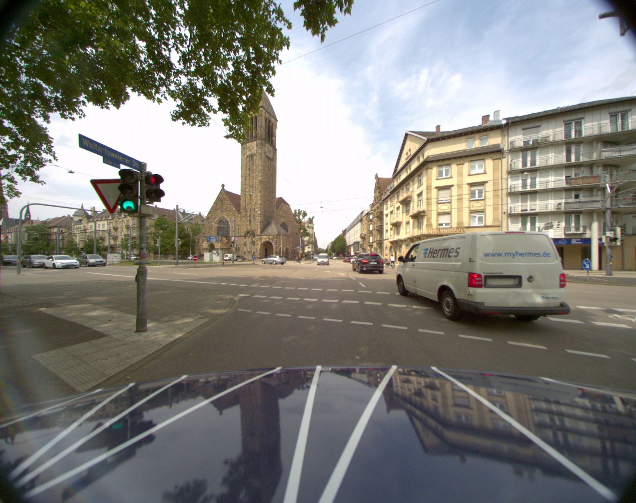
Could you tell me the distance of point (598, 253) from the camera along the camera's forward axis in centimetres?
2835

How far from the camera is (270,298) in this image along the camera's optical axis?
866 cm

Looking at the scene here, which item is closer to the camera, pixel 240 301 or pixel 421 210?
pixel 240 301

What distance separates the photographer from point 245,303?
25.7ft

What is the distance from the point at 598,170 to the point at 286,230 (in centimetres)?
5545

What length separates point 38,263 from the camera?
25516mm

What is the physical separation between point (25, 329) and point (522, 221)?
40.3 meters

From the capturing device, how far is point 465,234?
99.2 feet

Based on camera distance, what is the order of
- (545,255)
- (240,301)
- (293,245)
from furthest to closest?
(293,245)
(240,301)
(545,255)

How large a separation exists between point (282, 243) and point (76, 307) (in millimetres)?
52068

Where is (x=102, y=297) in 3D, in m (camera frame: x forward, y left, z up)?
(8.19, 7.95, -1.59)

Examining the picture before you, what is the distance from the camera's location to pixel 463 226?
101ft

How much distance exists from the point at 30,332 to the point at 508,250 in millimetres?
9504

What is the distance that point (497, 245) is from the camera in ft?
13.1

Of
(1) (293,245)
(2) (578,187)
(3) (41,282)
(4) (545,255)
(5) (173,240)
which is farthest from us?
(1) (293,245)

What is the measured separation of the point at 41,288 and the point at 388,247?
5095 cm

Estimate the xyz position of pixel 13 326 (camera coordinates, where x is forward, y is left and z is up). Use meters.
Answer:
(4.99, 6.82, -1.60)

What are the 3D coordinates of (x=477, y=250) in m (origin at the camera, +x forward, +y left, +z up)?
(4.22, -3.00, 0.07)

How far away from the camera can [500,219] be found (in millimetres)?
28993

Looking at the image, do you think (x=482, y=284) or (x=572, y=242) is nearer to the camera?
(x=482, y=284)

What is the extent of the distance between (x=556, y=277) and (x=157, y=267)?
3184cm

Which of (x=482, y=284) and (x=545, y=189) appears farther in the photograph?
(x=545, y=189)

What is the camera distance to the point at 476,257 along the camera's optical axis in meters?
4.21
